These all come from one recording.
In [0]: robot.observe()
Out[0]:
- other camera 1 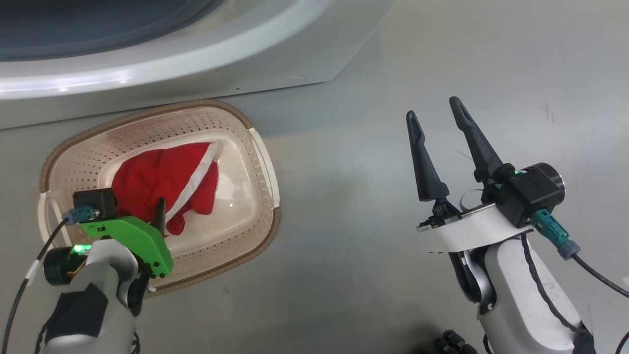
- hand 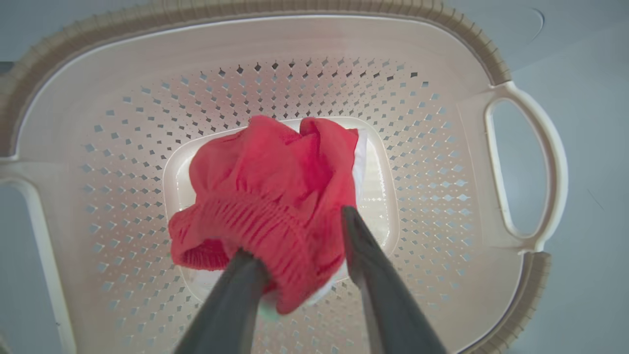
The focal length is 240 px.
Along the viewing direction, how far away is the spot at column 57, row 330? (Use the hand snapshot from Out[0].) 115 mm
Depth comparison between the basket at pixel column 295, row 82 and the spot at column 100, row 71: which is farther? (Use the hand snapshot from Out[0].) the basket at pixel column 295, row 82
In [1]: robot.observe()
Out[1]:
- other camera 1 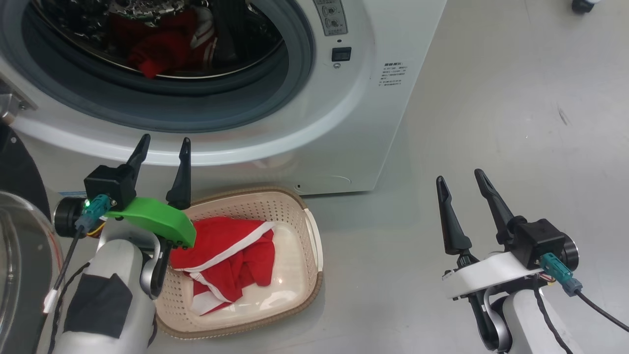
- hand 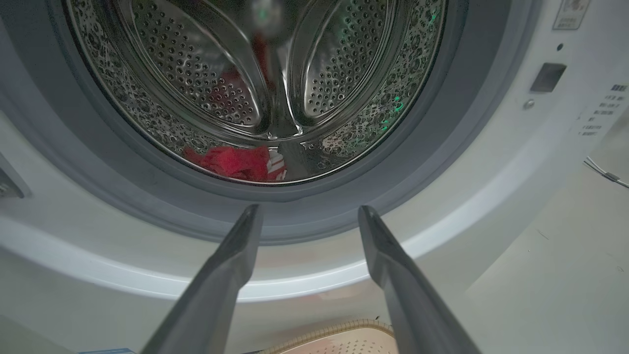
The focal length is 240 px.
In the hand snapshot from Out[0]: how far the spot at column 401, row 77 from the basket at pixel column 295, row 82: 76 mm
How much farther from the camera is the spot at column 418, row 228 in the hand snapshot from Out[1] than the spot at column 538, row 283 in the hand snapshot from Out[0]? 129 mm
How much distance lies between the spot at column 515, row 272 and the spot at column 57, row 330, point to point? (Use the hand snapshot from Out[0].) 253 mm
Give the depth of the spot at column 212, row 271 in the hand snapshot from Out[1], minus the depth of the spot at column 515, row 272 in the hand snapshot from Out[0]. -66 mm
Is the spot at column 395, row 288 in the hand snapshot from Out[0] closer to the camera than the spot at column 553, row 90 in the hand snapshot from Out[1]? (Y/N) Y
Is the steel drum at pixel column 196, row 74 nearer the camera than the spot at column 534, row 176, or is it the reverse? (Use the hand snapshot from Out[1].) the spot at column 534, row 176
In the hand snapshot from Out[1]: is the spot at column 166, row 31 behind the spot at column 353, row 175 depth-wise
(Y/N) Y
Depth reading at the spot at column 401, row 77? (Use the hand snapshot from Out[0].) 165 mm
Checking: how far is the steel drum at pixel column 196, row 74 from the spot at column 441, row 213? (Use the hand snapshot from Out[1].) 459 mm
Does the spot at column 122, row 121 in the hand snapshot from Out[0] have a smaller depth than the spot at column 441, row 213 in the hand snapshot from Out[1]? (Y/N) Y
